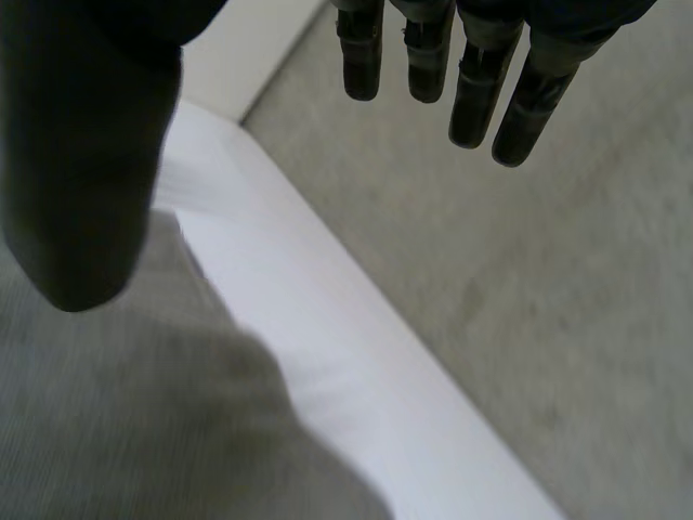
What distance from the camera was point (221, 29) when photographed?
740 millimetres

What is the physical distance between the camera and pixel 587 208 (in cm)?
55.1

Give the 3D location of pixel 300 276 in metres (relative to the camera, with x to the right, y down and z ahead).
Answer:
(-0.053, 0.026, 0.542)

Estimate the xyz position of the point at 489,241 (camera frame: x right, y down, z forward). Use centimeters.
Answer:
(21.2, -2.2, 61.4)

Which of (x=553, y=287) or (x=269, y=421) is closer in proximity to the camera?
(x=269, y=421)

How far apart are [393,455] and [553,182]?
1.359 feet

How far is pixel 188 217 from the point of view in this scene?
1.556 ft

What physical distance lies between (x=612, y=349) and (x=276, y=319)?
0.411 meters

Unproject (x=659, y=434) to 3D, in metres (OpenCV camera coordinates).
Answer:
(0.366, 0.206, 0.488)

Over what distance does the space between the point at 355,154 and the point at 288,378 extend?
18.83 inches

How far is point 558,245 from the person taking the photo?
1.853 feet

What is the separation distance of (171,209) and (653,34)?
2.044 ft

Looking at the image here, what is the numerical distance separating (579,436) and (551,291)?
0.598 ft

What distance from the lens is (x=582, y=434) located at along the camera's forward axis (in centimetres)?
52.8

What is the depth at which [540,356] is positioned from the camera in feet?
1.845

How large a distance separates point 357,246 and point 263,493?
496 millimetres

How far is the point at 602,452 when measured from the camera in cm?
51.4

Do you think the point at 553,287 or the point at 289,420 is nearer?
the point at 289,420

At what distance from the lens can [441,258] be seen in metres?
0.650

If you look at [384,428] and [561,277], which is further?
[561,277]

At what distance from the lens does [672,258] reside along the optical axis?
497 mm
